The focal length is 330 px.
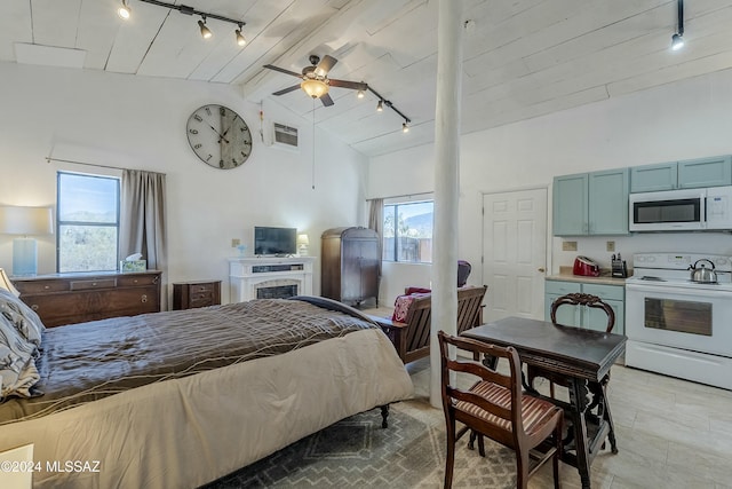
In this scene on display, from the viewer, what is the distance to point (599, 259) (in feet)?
14.2

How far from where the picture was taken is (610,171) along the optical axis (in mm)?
4043

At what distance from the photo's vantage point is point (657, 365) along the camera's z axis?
340 cm

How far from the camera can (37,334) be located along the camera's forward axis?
1803 mm

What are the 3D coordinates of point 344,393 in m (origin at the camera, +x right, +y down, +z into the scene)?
(-0.14, 0.96, 2.14)

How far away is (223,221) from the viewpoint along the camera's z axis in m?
5.45

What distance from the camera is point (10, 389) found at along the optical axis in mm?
1254

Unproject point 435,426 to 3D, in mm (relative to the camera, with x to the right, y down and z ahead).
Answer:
(508, 1336, 2436)

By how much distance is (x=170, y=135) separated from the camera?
4887 mm

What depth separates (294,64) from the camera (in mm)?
4484

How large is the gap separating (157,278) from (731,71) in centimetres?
706

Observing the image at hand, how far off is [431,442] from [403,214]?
512 centimetres

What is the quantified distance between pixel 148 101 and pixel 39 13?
1725 millimetres

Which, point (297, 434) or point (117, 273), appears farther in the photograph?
point (117, 273)

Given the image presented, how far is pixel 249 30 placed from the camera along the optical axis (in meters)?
3.73

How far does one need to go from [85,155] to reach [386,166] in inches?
197

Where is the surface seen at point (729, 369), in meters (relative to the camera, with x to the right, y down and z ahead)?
(3.32, 1.14, 3.03)

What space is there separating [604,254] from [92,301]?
6.32 meters

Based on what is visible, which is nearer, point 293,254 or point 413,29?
point 413,29

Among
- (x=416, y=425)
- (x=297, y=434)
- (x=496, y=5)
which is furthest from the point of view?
(x=496, y=5)

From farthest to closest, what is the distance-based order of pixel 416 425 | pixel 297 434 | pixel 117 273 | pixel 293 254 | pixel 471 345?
pixel 293 254 → pixel 117 273 → pixel 416 425 → pixel 297 434 → pixel 471 345

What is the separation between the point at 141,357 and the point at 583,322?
4378 mm

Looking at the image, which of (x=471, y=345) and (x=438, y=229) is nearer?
(x=471, y=345)
